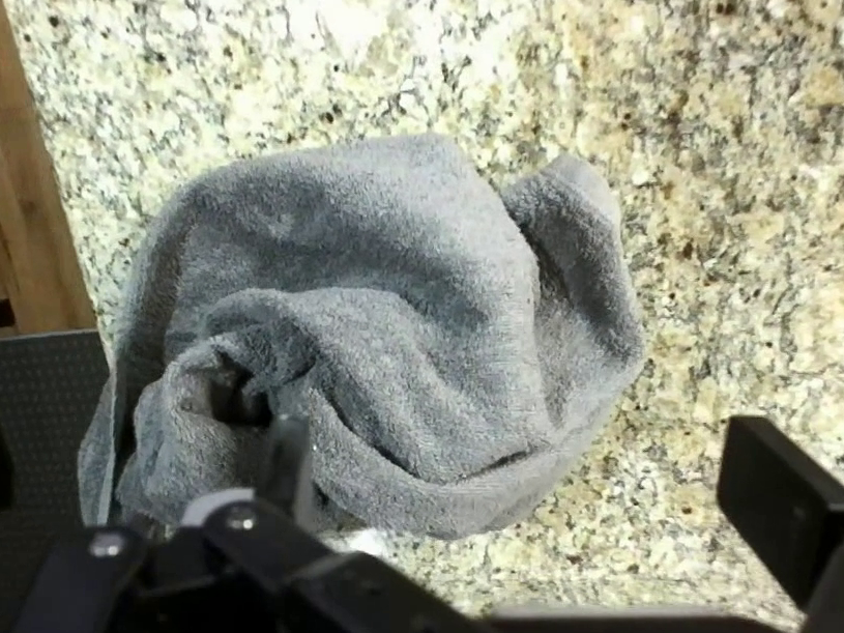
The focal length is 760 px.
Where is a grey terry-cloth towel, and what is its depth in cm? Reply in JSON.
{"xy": [385, 260], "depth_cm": 42.2}
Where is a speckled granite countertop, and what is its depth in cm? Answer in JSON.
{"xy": [810, 237], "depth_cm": 43.9}
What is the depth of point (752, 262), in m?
0.450
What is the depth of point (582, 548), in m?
0.542
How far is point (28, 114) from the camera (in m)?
1.397
